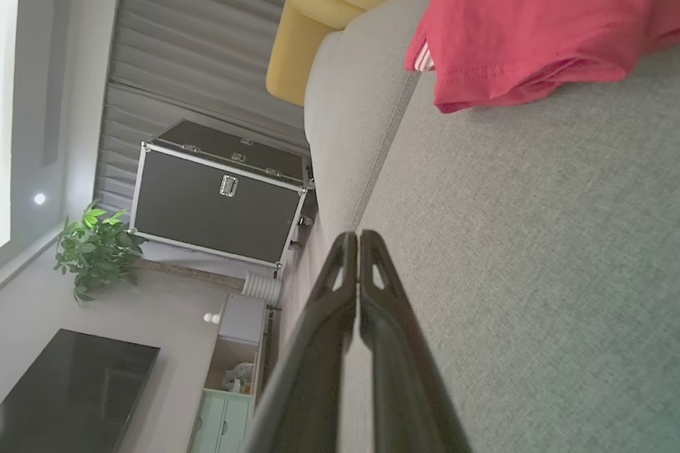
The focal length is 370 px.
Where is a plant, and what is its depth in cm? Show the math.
Location: (99, 250)
Opposite edges: (76, 220), (118, 282)
Size in the image = √((118 - 76)² + (282 - 220)²) = 75 px
Physical size ≈ 64.0 cm
Distance = focal length · physical size / size in the image = 370 · 64.0 / 75 = 315.7 cm
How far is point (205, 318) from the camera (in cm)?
321.6
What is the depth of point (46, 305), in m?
2.832
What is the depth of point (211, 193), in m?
2.684
